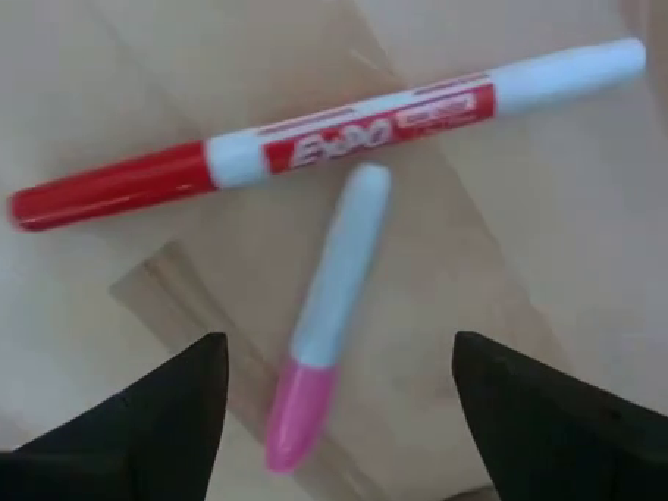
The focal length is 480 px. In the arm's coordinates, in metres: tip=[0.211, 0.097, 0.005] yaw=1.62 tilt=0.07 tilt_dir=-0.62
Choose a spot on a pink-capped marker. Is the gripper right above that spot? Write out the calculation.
Pink-capped marker: at (331, 313)
Spot straight below the gripper: (339, 321)
Error right in the picture ≈ -0.002 m
Error up in the picture ≈ 0.002 m
Picture right, in the arm's axes = (cos(yaw), sin(yaw)) = (cos(1.62), sin(1.62)) = (-0.049, 0.999)
Picture up, in the arm's axes = (-sin(yaw), cos(yaw)) = (-0.999, -0.049)
Move = error right · picture right + error up · picture up = -0.002 · (-0.049, 0.999) + 0.002 · (-0.999, -0.049) = (-0.002, -0.002) m
Target = tip + move = (0.211, 0.097) + (-0.002, -0.002) = (0.209, 0.095) m
Length of the move = √((-0.002)² + (-0.002)²) = 0.003 m
Lined up (within 0.02 m)? 0.003 < 0.02, so yes
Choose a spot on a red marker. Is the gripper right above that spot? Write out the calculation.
Red marker: at (266, 152)
Spot straight below the gripper: (339, 321)
Error right in the picture ≈ -0.016 m
Error up in the picture ≈ 0.042 m
Picture right, in the arm's axes = (cos(yaw), sin(yaw)) = (cos(1.62), sin(1.62)) = (-0.049, 0.999)
Picture up, in the arm's axes = (-sin(yaw), cos(yaw)) = (-0.999, -0.049)
Move = error right · picture right + error up · picture up = -0.016 · (-0.049, 0.999) + 0.042 · (-0.999, -0.049) = (-0.041, -0.018) m
Target = tip + move = (0.211, 0.097) + (-0.041, -0.018) = (0.170, 0.079) m
Length of the move = √((-0.041)² + (-0.018)²) = 0.045 m
Lined up (within 0.02 m)? 0.045 ≥ 0.02, so no
